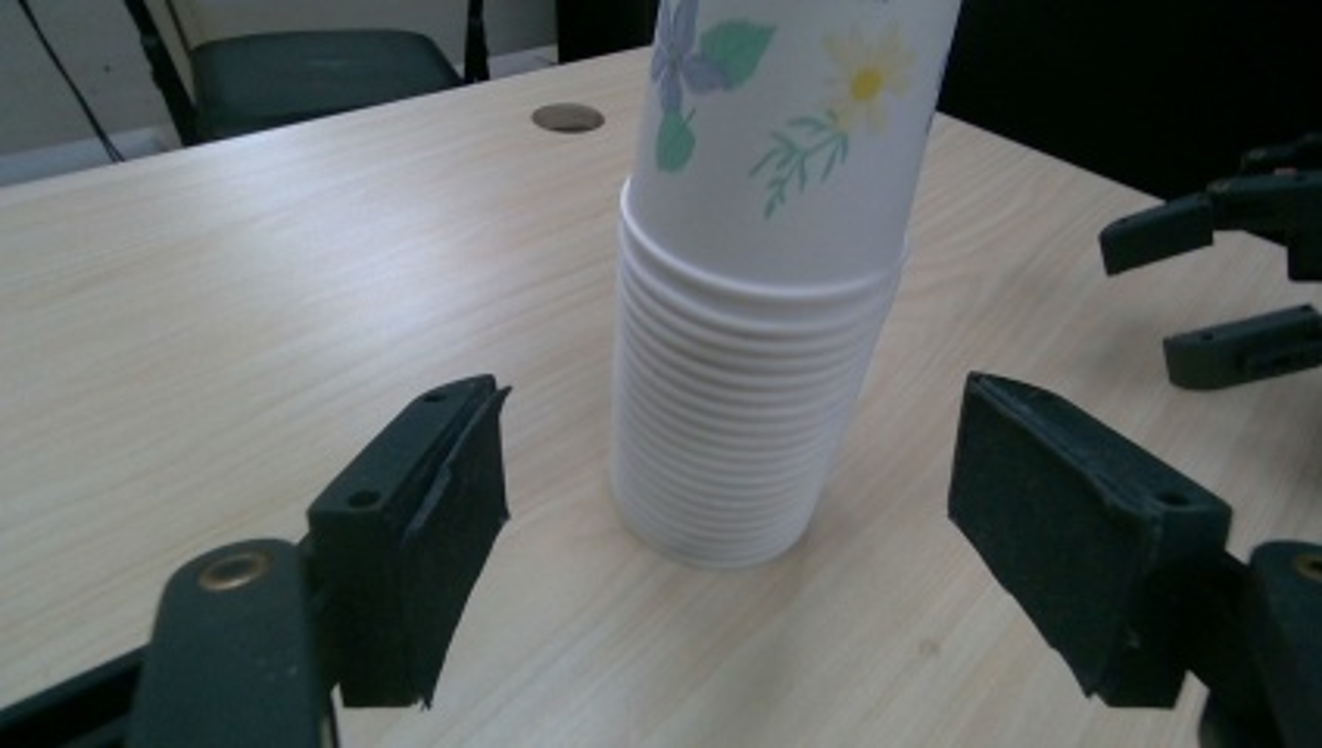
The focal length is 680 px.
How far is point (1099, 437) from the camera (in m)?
0.08
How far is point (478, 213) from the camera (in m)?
0.36
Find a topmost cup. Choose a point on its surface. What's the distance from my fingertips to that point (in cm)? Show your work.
Where the fingertips would meet: at (719, 419), depth ≈ 11.4 cm
Topmost cup: at (790, 91), depth ≈ 12.2 cm
Forward = object depth - fingertip depth = 12.2 - 11.4 = 0.8 cm
Right of the fingertips ≈ 1.4 cm
Down from the fingertips ≈ -5.9 cm
Total distance = √(forward² + right² + down²) = √(0.8² + 1.4² + (-5.9)²) = 6.1 cm
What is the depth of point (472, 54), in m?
1.06
